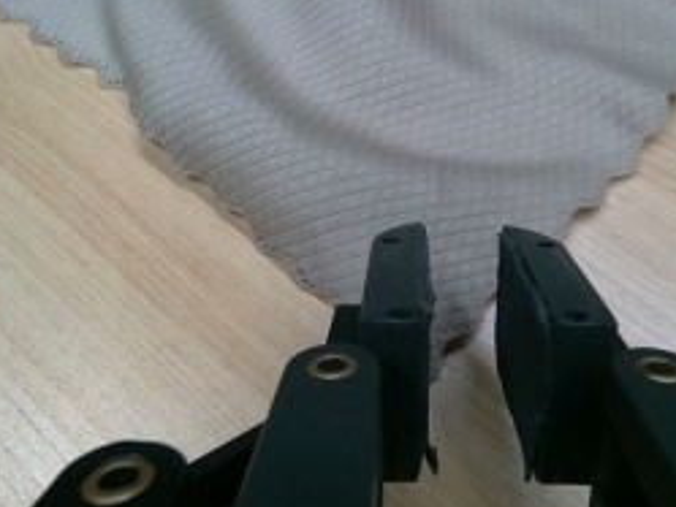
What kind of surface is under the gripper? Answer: A light wood-grain surface
Find the distance between the cloth at (411, 82) and the camera. Tell me briefly. Answer: The cloth at (411, 82) sits about 14.9 cm away.
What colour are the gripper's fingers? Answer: Black
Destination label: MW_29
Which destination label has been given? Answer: MW_29
From where this photo was taken, how far away is the point at (242, 353)? Tell me briefly. Answer: The camera is 12.1 cm from the point at (242, 353).
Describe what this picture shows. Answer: A black two-fingered gripper is open over the corner of a grey textured cloth with a scalloped edge, lying on a light wooden surface.
The point at (150, 451) or the point at (191, 315): which one is farther away from the camera? Tell me briefly. Answer: My answer is the point at (191, 315).
which one closer to camera, the point at (579, 437) or the point at (438, 399)? Tell me briefly. Answer: That would be the point at (579, 437).
